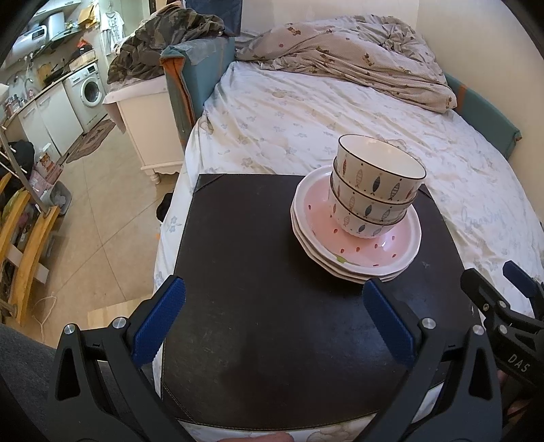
Prompt: Are the camera and the surface at <284, 395> separated by more than 30 cm?
Response: No.

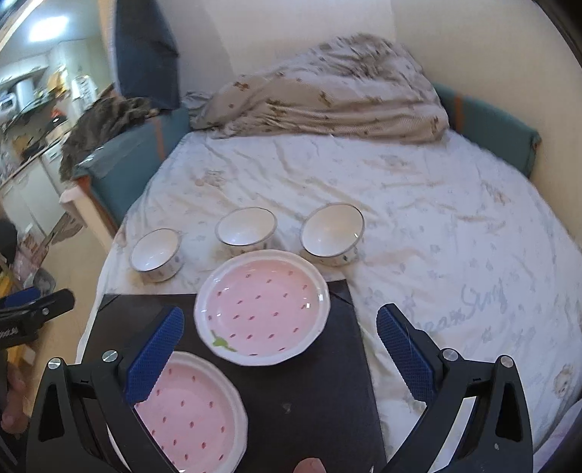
Prompt: Are the camera and the surface at <387, 135> separated by more than 40 cm?
Response: Yes.

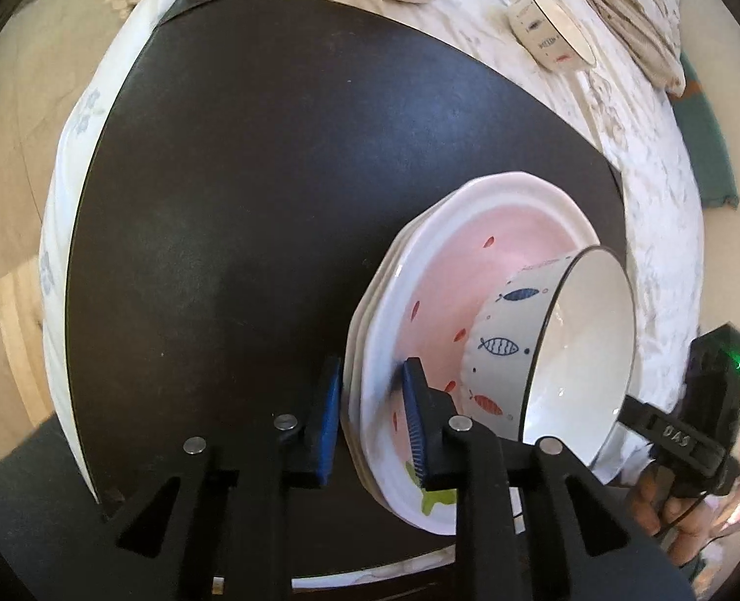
Prompt: Are the camera and the surface at <306, 471> separated by more than 14 cm?
Response: No.

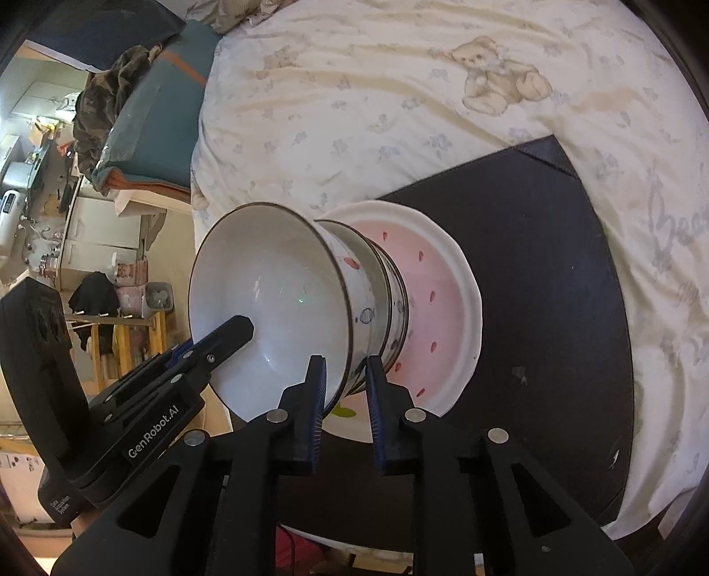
Prompt: Are the camera and the surface at <483, 194> separated by more than 50 cm?
Response: No.

